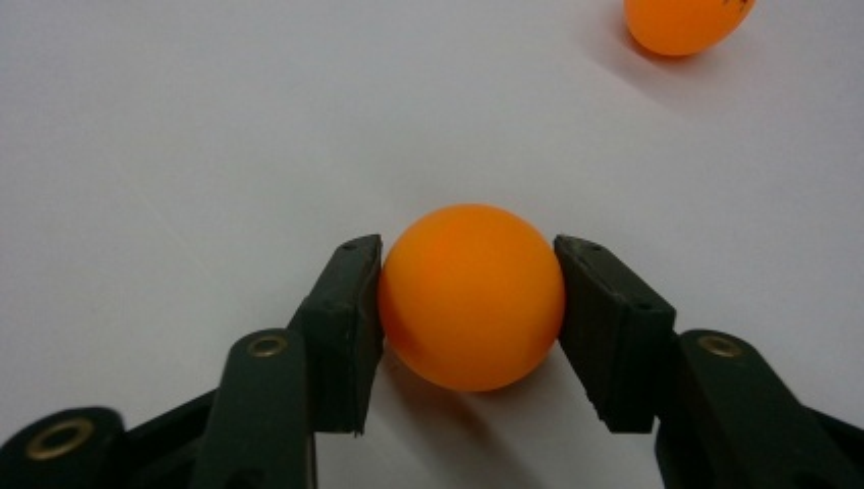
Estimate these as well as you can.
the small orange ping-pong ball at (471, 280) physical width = 1.3 inches.
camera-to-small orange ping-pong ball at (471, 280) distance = 2.9 inches.
